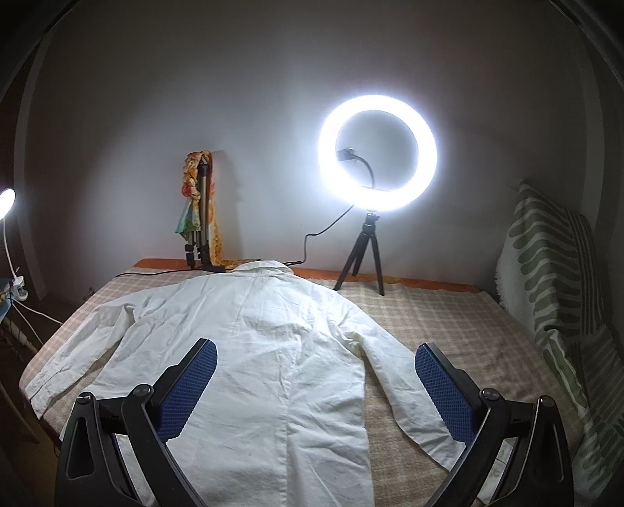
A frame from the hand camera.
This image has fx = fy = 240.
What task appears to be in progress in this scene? The gripper appears to be about to fold or arrange a white garment.
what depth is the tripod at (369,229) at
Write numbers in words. six hundred twenty-five millimetres
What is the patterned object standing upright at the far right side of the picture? A green and white cushion
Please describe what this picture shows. A white long-sleeved garment lies spread on a checked cloth between two gripper fingers, with a lit ring-shaped lamp and a folded stand near the wall behind it.
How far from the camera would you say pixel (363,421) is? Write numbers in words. two hundred eighty-seven millimetres
